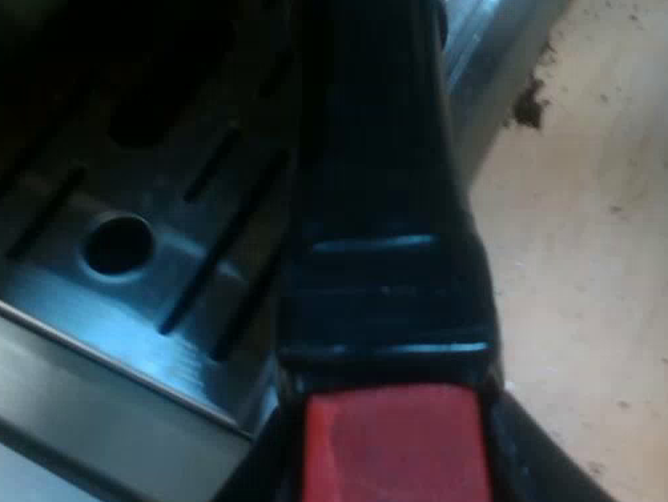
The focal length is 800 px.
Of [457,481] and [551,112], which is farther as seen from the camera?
[551,112]

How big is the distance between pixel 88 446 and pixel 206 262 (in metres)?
0.055

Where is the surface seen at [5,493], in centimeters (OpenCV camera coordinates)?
(-7.9, 5.9, 19.7)

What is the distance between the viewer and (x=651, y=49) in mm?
329

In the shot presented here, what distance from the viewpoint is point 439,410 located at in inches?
3.60

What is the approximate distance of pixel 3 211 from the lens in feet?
0.741

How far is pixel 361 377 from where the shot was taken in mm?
93

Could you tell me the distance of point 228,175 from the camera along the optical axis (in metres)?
0.232

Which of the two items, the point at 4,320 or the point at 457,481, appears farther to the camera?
the point at 4,320

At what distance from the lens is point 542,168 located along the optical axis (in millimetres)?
302

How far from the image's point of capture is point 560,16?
338 millimetres

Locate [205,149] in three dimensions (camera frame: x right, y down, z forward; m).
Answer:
(-0.037, -0.029, 0.236)

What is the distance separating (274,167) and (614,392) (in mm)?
132

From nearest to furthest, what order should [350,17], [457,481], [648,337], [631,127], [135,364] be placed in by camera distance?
[457,481] → [350,17] → [135,364] → [648,337] → [631,127]

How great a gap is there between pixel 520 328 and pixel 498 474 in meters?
0.185

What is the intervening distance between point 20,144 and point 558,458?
191 millimetres

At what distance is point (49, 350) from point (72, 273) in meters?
0.022

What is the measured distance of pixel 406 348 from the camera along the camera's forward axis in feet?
0.306

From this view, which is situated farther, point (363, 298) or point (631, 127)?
point (631, 127)

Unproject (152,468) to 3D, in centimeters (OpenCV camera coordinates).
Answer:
(-4.4, 5.3, 19.7)

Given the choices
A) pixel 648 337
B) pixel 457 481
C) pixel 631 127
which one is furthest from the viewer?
pixel 631 127

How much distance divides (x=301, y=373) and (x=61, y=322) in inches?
5.31

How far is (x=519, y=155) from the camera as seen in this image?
0.305 m
